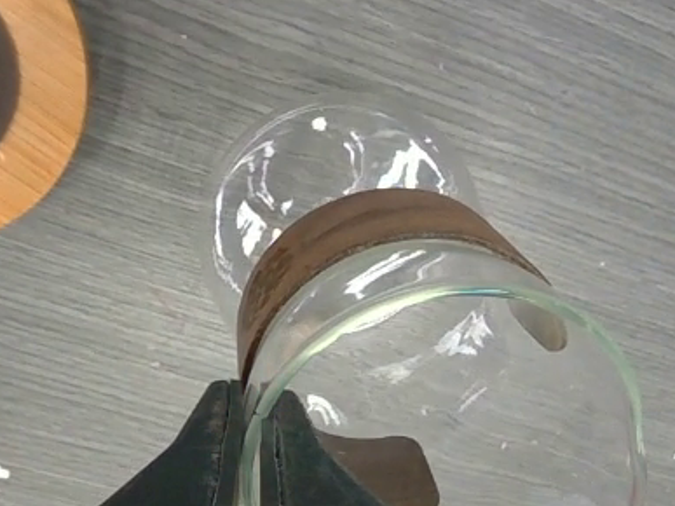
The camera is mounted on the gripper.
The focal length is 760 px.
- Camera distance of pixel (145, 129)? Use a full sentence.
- Relative to the camera, pixel (145, 129) sits at a depth of 246 millimetres.
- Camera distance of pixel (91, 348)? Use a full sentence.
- Relative to the camera, pixel (91, 348) sits at a depth of 263 millimetres.
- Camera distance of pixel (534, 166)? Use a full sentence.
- Relative to the camera, pixel (534, 166) sits at a depth of 275 millimetres.
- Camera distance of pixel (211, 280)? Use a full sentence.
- Relative to the camera, pixel (211, 280) sits at a depth of 264 millimetres.
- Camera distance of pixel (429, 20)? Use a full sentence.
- Relative to the camera, pixel (429, 20) sits at a depth of 254 millimetres.
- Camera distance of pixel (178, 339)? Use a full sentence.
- Relative to the camera, pixel (178, 339) sits at a depth of 268 millimetres.
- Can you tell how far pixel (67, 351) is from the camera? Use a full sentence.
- Pixel (67, 351) is at a depth of 262 millimetres.
